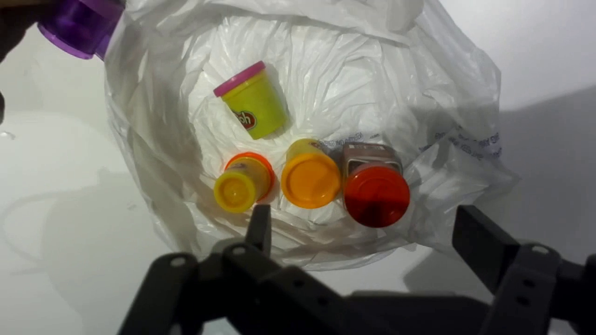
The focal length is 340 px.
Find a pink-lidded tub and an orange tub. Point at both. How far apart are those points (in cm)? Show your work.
Pink-lidded tub: pixel (256, 102), depth ≈ 28.6 cm
Orange tub: pixel (311, 178), depth ≈ 27.7 cm
Offset in the image plane ≈ 7.9 cm
Depth offset = 28.6 − 27.7 = 0.9 cm
Total distance = √(offset in the image plane² + depth offset²) = √(7.9² + 0.9²) = 8.0 cm
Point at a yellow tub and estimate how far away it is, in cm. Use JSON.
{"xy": [237, 186], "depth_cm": 29.2}
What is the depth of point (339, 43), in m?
0.304
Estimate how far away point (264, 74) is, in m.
0.291
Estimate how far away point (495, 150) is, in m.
0.264
